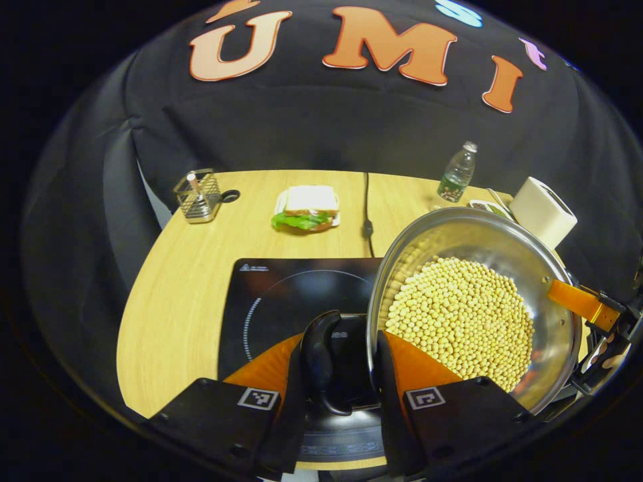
Point to the pot, then give the depth in centimeters.
Answer: (475, 301), 17.0 cm
